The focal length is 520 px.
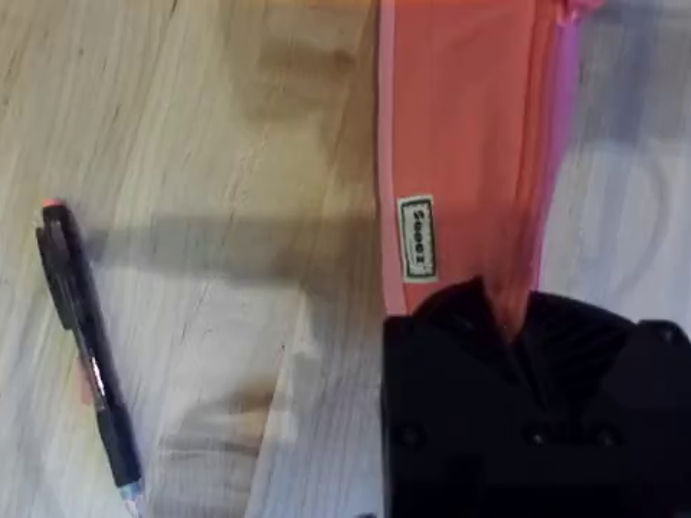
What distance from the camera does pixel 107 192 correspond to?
0.250 metres

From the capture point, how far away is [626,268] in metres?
0.277

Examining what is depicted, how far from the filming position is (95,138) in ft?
0.824

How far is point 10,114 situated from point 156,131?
6.3 cm

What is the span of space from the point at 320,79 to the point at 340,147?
35 mm

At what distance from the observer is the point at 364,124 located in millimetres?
266

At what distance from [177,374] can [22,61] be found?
0.161 m

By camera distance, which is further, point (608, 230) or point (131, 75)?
point (608, 230)

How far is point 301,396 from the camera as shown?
0.253 m

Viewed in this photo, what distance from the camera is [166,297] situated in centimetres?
25.0

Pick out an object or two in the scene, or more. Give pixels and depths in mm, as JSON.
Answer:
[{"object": "slim black pen", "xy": [88, 354], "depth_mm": 237}]

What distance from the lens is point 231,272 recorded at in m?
0.254

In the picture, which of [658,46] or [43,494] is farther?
[658,46]

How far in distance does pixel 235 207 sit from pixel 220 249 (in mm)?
21

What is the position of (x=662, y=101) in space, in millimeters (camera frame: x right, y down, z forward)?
(178, -88, 287)

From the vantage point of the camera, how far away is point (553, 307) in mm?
163

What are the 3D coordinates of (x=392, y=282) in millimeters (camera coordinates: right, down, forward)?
(23, 11, 251)
